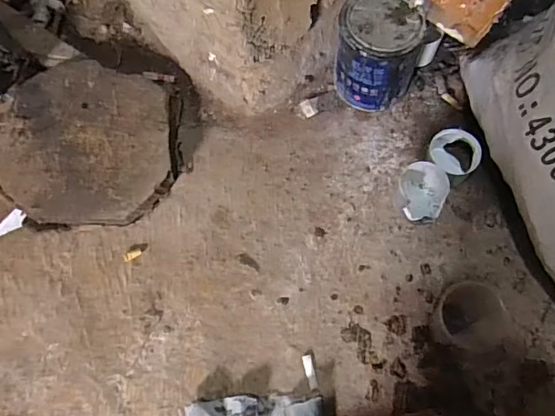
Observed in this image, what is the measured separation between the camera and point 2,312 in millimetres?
578

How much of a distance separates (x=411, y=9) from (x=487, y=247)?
31.6cm

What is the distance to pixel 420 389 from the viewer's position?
1.748 feet

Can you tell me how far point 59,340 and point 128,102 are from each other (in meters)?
0.304

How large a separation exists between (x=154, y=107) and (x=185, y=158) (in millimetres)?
78

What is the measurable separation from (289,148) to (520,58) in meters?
0.308

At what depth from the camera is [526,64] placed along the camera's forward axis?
1.507ft

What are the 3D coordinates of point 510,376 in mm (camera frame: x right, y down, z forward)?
(271, 196, 536)

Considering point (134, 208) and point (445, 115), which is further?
point (445, 115)

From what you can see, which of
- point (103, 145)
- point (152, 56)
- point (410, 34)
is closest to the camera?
point (410, 34)

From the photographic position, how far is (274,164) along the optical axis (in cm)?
64.8

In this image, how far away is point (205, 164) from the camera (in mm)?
646

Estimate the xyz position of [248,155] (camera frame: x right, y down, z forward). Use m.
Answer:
(-0.037, -0.073, 0.653)

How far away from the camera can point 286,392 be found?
0.539m

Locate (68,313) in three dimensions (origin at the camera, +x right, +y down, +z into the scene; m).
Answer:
(-0.240, 0.122, 0.579)

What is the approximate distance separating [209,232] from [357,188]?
202 mm

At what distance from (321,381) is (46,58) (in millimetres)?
571

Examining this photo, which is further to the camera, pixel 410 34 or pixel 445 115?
pixel 445 115

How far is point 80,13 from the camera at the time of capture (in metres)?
0.733

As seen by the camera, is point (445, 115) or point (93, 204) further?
point (445, 115)

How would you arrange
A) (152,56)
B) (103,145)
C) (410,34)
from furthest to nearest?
1. (152,56)
2. (103,145)
3. (410,34)

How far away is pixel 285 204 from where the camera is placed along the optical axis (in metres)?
0.623

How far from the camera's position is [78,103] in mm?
647
